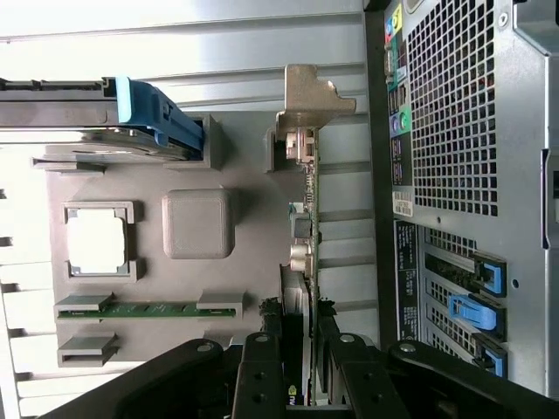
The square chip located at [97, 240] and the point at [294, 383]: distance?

Somewhere around 201 millimeters.

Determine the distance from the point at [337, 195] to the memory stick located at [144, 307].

It comes to 181 millimeters.

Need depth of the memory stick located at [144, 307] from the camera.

About 274 millimeters.

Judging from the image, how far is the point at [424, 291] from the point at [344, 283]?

About 64 millimeters apart.

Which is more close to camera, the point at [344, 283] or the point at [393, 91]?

The point at [393, 91], by the look of it.

